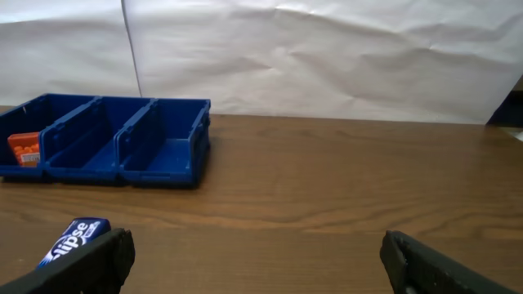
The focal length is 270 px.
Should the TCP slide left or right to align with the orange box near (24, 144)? Left.
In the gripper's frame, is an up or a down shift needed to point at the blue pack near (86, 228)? Down.
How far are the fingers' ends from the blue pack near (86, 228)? 26.2 cm.
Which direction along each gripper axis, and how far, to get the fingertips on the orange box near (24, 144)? Left 33.5 cm, down 9.6 cm, forward 25.2 cm.
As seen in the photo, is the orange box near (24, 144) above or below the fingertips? Above.
